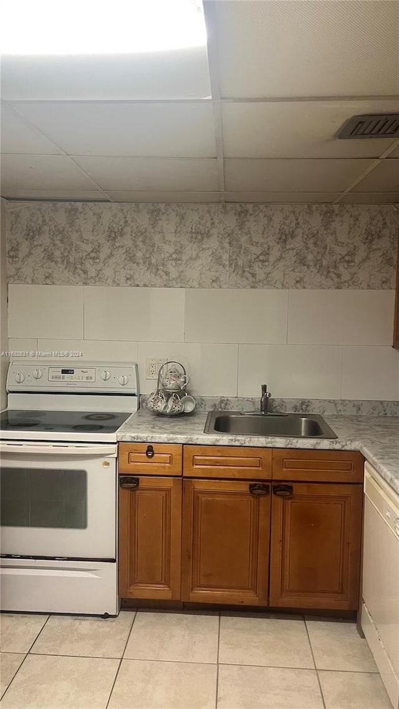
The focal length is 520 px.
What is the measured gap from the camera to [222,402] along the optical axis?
9.77 feet

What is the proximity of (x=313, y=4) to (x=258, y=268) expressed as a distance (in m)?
1.83

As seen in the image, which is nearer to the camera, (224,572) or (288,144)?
(288,144)

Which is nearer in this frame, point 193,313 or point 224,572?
point 224,572

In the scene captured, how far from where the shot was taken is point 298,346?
2.94 metres

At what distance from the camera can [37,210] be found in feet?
9.77

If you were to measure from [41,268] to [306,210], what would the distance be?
1533mm

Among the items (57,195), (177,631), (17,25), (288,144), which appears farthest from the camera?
(57,195)

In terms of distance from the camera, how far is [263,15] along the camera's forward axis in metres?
1.16

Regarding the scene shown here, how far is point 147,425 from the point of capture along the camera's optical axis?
2588mm

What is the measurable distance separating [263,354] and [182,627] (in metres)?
1.44

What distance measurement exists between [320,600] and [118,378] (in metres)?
1.53

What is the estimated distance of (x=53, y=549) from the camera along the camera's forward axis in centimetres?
246

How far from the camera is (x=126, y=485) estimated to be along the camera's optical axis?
2445mm

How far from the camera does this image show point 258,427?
2887mm

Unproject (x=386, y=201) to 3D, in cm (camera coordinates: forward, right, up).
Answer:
(279, 100, 82)

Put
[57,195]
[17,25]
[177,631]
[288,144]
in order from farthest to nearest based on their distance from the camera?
[57,195] > [177,631] > [288,144] > [17,25]

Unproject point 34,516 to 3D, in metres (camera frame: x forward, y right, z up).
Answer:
(2.46, -0.78, -0.77)

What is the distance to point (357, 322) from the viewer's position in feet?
9.54

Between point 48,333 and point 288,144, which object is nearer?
point 288,144

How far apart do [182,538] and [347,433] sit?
928mm

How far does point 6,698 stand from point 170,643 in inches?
26.7

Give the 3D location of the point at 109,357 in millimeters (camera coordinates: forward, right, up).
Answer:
(3016, -520, -20)
